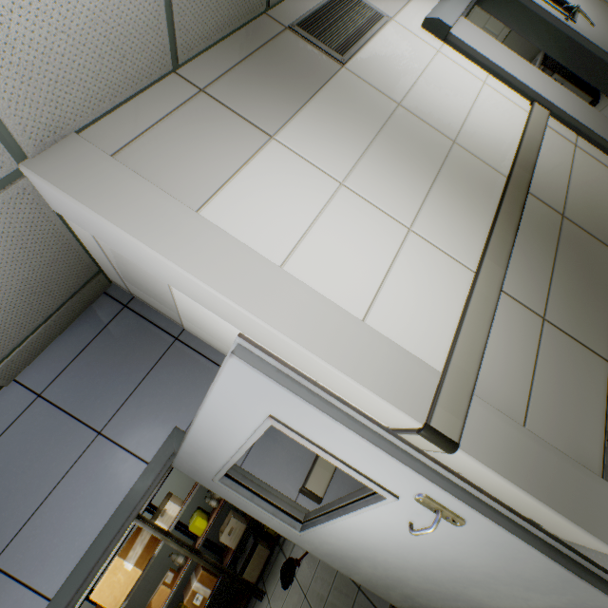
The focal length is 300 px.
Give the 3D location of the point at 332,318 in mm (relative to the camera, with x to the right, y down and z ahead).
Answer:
(140, 71, 1472)

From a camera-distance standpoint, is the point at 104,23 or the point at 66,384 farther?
the point at 66,384

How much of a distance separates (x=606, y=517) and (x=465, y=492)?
89 centimetres

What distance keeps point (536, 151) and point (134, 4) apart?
284 centimetres

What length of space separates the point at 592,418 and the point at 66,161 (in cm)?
303

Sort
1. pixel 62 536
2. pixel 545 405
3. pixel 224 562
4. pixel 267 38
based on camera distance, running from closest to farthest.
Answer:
pixel 545 405
pixel 62 536
pixel 267 38
pixel 224 562

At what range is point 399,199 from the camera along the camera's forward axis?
1.92 metres

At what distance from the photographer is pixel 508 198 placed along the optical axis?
2.13 m

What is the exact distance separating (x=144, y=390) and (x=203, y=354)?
489 mm

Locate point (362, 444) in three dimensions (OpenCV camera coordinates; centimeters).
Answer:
(23, 56, 121)

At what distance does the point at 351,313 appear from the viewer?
155cm

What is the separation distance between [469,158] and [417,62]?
40.3 inches

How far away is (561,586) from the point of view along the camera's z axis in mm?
1293

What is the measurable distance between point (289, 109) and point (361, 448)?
1998 mm

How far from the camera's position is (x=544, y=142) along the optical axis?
8.63 ft

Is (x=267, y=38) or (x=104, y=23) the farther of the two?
(x=267, y=38)

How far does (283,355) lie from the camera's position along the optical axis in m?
1.60

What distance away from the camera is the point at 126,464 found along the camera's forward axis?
2.11 meters

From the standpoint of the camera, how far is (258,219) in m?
1.60

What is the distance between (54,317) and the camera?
211 cm

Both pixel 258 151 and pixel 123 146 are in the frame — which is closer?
pixel 123 146

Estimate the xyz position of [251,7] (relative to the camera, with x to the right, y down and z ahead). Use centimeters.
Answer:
(-36, -200, 205)

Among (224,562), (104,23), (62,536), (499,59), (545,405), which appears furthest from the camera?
(224,562)
